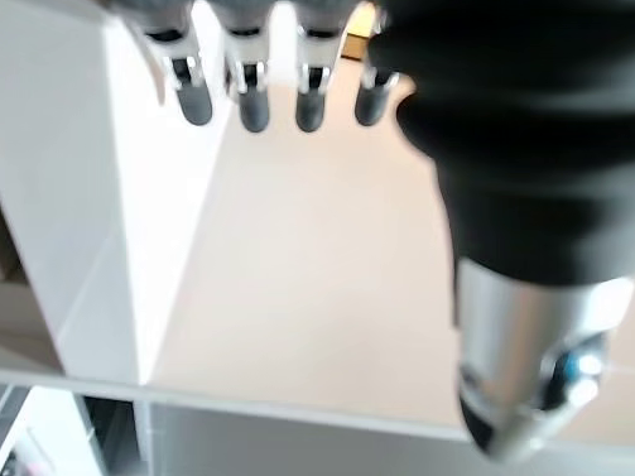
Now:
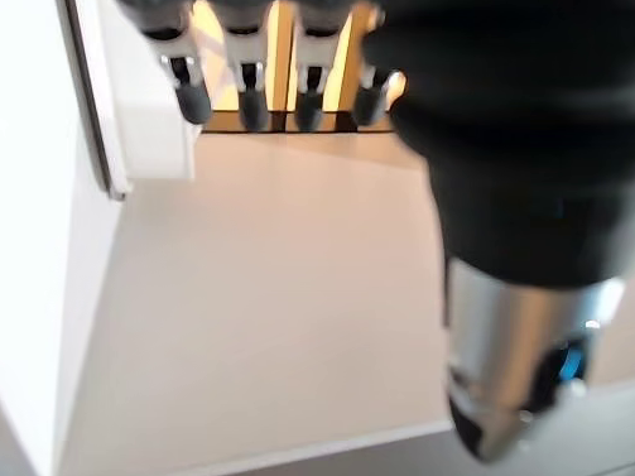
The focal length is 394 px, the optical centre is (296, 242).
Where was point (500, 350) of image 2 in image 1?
on the gripper
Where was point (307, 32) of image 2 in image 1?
on the gripper
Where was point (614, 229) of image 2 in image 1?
on the gripper
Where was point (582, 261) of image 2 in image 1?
on the gripper
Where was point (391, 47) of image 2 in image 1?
on the gripper
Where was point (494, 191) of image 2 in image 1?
on the gripper
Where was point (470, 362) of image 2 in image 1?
on the gripper
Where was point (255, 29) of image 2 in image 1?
on the gripper
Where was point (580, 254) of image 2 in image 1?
on the gripper
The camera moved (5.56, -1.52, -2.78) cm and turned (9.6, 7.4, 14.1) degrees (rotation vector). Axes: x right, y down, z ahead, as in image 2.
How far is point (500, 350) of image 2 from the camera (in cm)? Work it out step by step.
Match in image 1: it moves with the camera, so can't triangulate
Depth by eye ≈ 8.2 cm
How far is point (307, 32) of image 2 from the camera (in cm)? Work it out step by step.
Match in image 1: it moves with the camera, so can't triangulate
Depth by eye ≈ 14.7 cm
